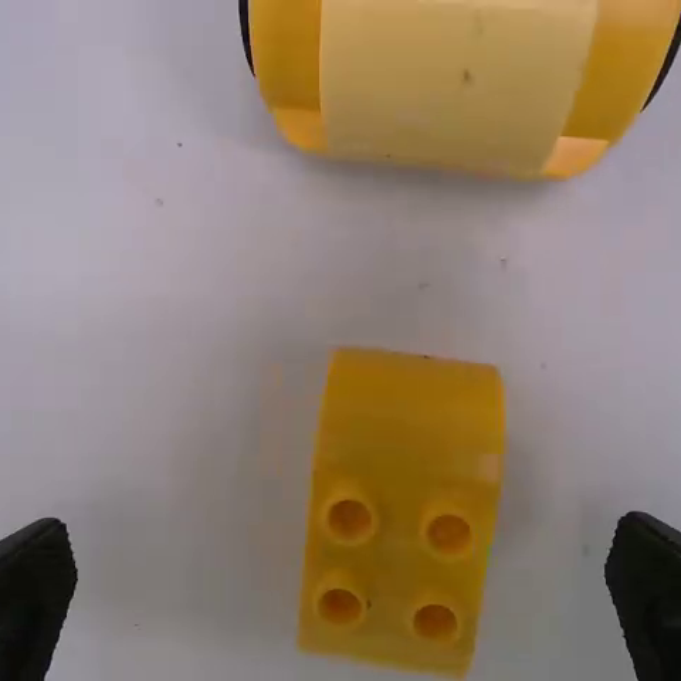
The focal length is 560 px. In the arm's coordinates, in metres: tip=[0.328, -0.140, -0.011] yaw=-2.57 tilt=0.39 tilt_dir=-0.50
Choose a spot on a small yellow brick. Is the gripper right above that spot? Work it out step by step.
Small yellow brick: at (402, 470)
Where the gripper would land: (342, 546)
Error right in the picture ~ 0.010 m
Error up in the picture ~ 0.015 m
Picture right, in the arm's axes = (cos(yaw), sin(yaw)) = (cos(-2.57), sin(-2.57)) = (-0.841, -0.541)
Picture up, in the arm's axes = (-sin(yaw), cos(yaw)) = (0.541, -0.841)
Move = error right * picture right + error up * picture up = 0.010 * (-0.841, -0.541) + 0.015 * (0.541, -0.841) = (0.000, -0.018) m
New position = tip + move = (0.328, -0.140) + (0.000, -0.018) = (0.328, -0.158) m
Distance to move = sqrt(0.000**2 + (-0.018)**2) = 0.018 m
Lined up (within 0.02 m)? 0.018 < 0.02, so yes
